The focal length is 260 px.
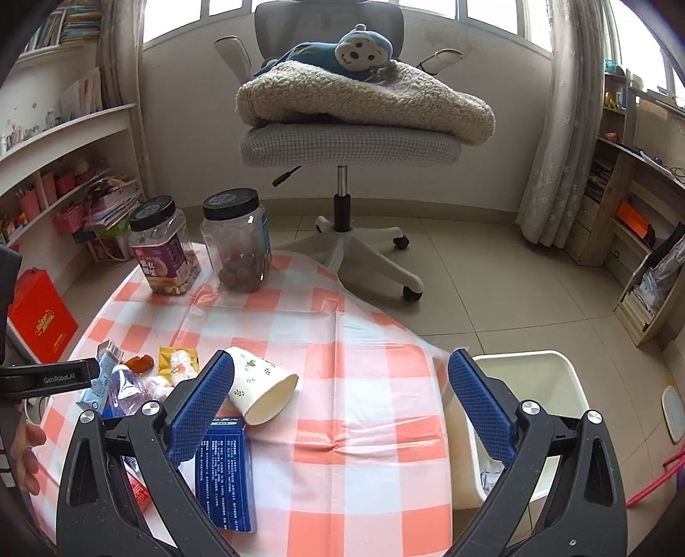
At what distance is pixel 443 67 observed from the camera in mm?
522

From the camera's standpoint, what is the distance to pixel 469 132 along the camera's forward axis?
18.46 inches

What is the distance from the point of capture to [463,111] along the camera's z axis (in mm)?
425

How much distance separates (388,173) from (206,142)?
0.912m

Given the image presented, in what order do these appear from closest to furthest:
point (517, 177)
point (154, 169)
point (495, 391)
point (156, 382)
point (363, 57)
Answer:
point (495, 391) < point (156, 382) < point (363, 57) < point (154, 169) < point (517, 177)

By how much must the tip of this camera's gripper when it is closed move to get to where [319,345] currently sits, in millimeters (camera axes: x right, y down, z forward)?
(-34, 55, 231)

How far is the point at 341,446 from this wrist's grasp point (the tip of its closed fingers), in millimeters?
187

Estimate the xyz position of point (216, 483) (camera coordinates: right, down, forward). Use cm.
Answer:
(-11.8, 19.0, 17.1)

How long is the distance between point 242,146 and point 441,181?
108.1 centimetres

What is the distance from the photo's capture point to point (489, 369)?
1.115ft

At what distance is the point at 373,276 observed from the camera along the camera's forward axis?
0.919m

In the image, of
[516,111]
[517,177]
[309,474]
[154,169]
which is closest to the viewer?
[309,474]

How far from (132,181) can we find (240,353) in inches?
51.26

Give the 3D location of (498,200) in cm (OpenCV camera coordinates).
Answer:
(87.4, -44.8, 124.9)

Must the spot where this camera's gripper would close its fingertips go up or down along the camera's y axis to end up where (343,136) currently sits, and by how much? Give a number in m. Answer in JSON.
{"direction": "up", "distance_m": 0.289}

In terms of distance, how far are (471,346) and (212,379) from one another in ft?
2.446

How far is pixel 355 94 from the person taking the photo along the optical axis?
38.9 cm

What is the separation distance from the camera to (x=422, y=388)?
12.09 inches

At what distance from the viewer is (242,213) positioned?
0.370 meters

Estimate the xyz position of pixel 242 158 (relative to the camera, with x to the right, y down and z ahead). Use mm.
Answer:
(-195, -237, 450)

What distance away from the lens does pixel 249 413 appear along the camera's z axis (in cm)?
23.3

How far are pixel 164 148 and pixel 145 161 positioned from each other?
125 mm

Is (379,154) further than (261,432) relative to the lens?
Yes

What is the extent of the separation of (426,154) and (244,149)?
1.150ft

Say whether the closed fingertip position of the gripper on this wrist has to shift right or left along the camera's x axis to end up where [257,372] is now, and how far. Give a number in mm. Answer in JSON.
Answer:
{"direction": "left", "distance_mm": 95}

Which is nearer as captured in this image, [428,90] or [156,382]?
[156,382]

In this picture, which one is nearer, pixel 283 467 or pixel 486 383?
pixel 486 383
